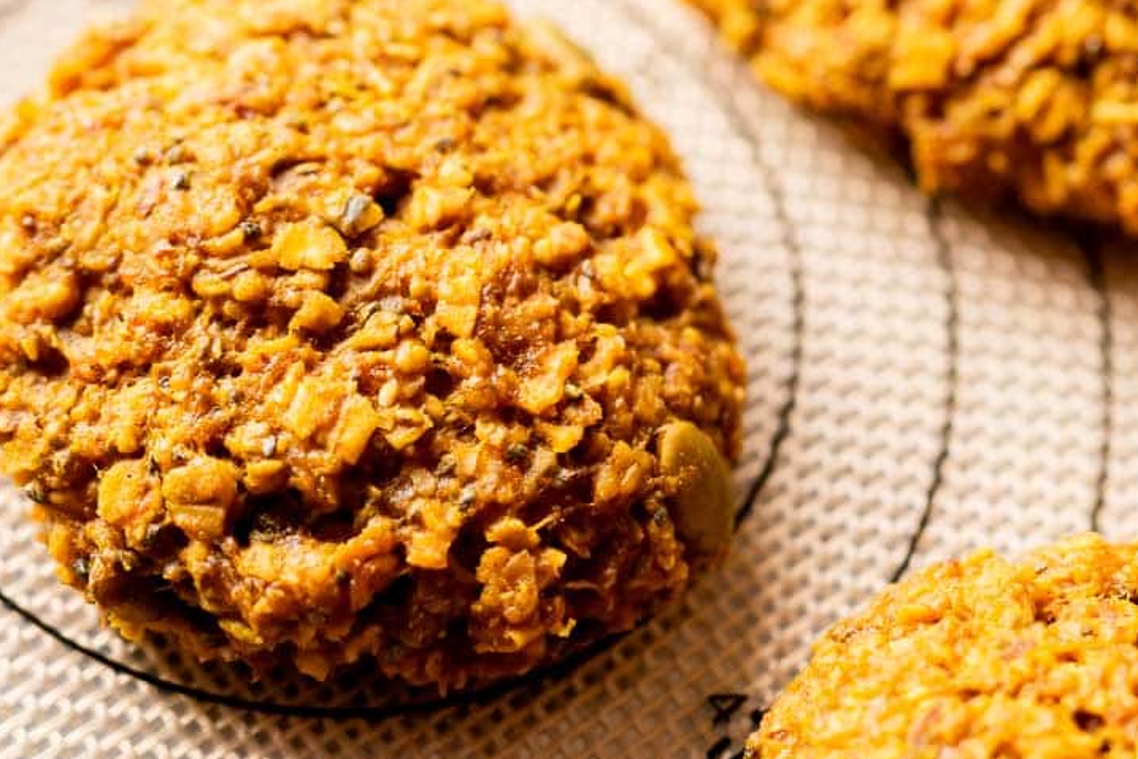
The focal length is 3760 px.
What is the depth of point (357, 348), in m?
0.307
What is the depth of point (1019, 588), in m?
0.308
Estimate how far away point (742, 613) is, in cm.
32.3
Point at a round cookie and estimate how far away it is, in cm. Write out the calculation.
Location: (348, 327)
Edge pixels: (18, 111), (708, 556)
Apparent size = sqrt((708 - 18)^2 + (556 - 111)^2) = 821 px
Actual size ≈ 6.8 cm
Depth = focal length * actual size / apparent size = 3760 * 6.8 / 821 = 31.1 cm
